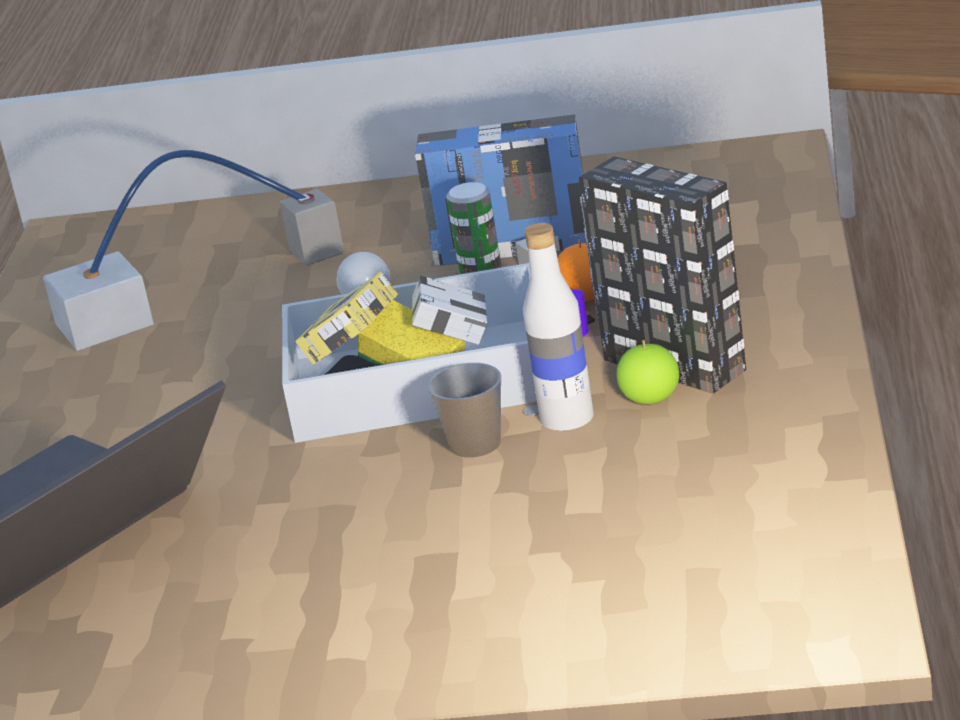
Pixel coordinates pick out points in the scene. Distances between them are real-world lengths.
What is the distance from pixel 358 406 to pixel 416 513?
0.202 m

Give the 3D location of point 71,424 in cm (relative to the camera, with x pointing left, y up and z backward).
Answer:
(48.0, -7.6, -270.3)

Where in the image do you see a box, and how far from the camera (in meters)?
[513, 176], 2.868 meters

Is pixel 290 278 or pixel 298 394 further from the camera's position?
pixel 290 278

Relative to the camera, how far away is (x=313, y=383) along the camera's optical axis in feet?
8.378

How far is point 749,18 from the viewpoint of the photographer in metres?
3.059

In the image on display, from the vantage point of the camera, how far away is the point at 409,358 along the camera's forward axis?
8.538 feet

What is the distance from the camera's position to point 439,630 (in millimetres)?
2223

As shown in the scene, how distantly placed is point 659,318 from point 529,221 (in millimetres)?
396

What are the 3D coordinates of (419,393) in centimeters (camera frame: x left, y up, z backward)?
(6.8, -3.7, -257.0)

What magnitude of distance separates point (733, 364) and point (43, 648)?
32.04 inches

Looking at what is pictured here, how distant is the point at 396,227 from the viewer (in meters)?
3.051

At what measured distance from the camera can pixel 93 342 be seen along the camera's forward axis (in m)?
2.872

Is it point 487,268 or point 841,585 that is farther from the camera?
point 487,268

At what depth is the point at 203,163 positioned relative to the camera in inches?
126.14

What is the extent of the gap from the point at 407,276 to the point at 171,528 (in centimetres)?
58.7

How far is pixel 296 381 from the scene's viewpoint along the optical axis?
255.3cm

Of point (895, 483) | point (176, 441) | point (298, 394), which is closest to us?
point (176, 441)
